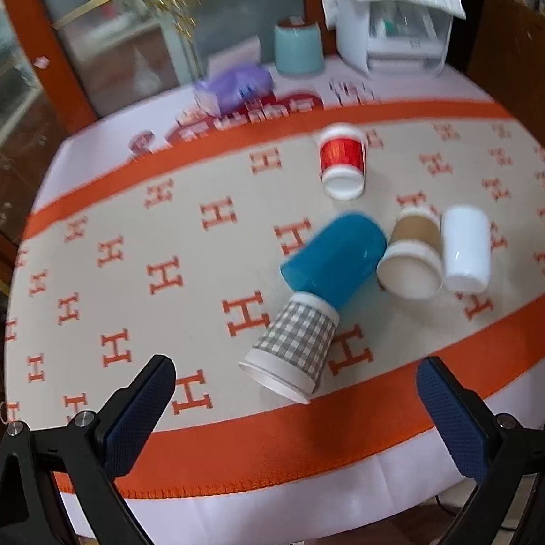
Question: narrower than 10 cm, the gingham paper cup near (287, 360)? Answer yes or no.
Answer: Yes

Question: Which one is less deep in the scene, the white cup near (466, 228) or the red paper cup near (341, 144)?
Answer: the white cup

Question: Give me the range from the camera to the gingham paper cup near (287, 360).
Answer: It's 8.7 in away.

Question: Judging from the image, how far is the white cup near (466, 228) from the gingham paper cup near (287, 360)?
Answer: That's roughly 9.4 in.

